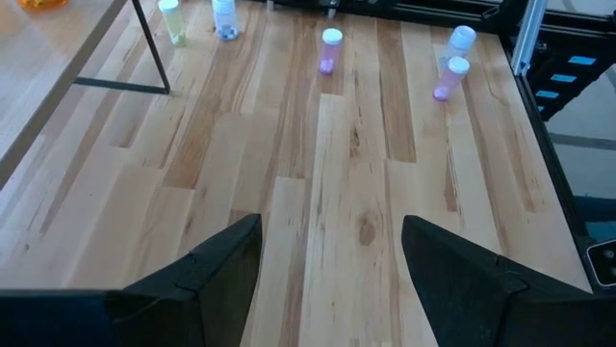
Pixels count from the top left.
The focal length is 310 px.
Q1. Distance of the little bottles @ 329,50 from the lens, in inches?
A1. Approx. 17.0 inches.

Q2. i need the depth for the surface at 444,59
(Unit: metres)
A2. Approx. 0.508 metres.

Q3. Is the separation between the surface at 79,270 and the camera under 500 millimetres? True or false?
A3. True.

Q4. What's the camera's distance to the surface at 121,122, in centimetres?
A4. Approx. 38.9 centimetres.

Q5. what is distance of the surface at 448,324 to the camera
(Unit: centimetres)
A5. Approx. 7.9 centimetres.

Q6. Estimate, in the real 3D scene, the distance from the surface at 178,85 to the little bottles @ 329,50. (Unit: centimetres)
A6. Approx. 21.5 centimetres.

